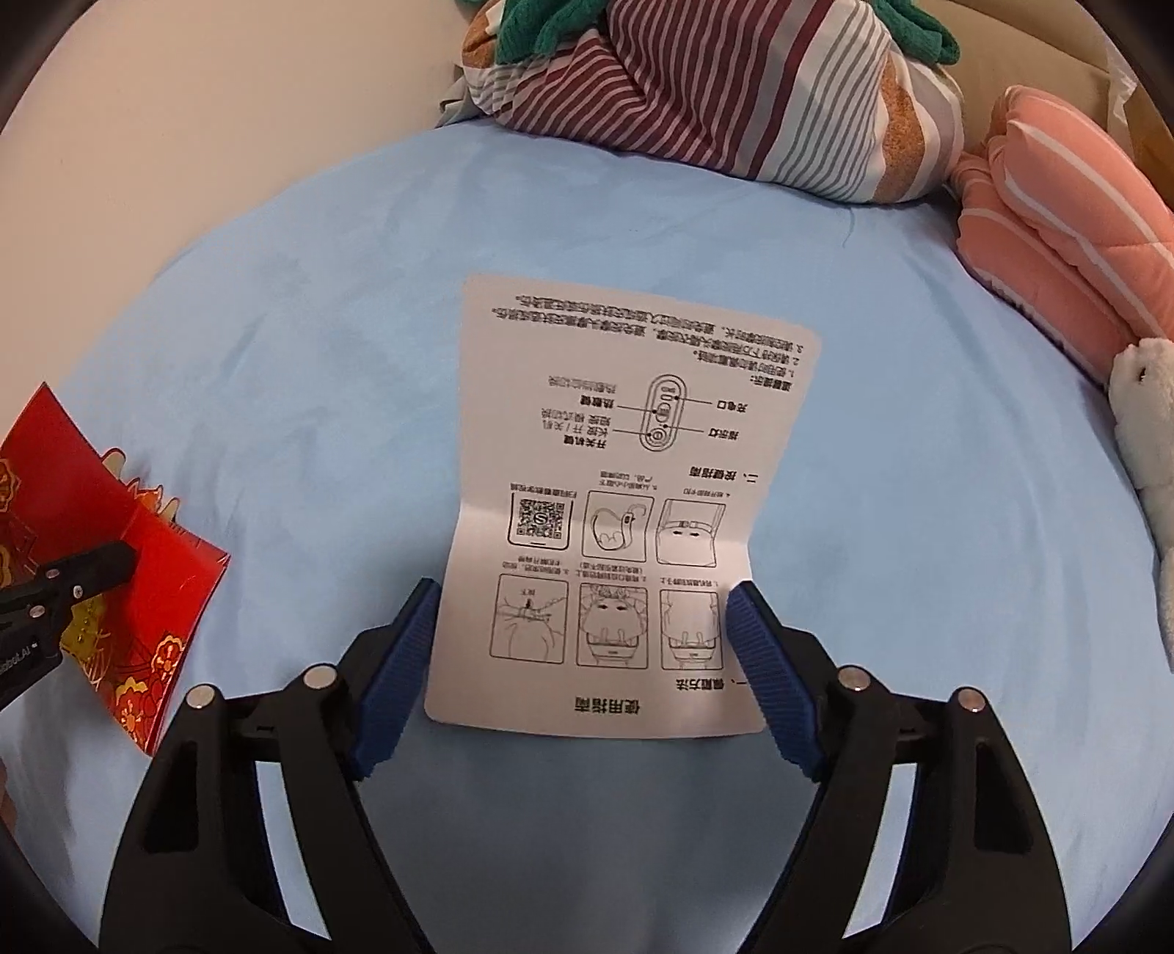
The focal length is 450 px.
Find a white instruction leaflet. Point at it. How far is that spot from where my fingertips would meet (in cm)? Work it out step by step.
Where the fingertips would meet: at (590, 597), depth: about 12.9 cm
White instruction leaflet: at (625, 425), depth: about 11.3 cm
Ahead = object depth - fingertip depth = 11.3 - 12.9 = -1.6 cm
Right of the fingertips: about 0.9 cm
Down from the fingertips: about -4.8 cm
Distance = sqrt(ahead^2 + right^2 + down^2) = sqrt((-1.6)^2 + 0.9^2 + (-4.8)^2) = 5.1 cm
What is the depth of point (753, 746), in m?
0.09
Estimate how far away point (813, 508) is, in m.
0.13
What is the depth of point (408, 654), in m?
0.09
